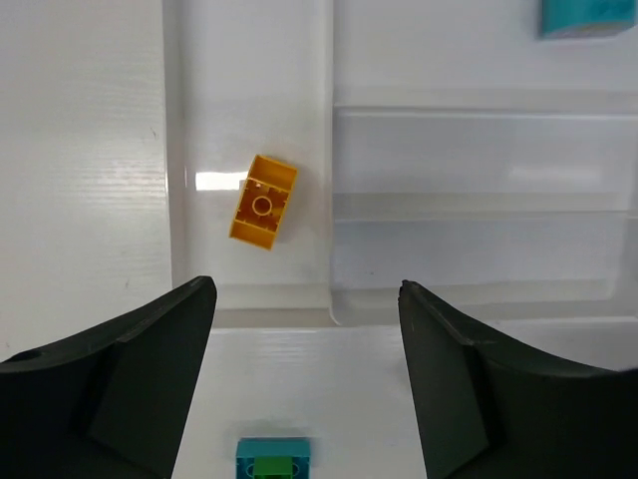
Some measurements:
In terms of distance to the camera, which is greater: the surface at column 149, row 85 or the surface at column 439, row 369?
My answer is the surface at column 149, row 85.
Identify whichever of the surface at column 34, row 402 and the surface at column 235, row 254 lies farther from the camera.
The surface at column 235, row 254 is the farther one.
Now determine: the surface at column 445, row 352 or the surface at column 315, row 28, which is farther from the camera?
Looks like the surface at column 315, row 28.
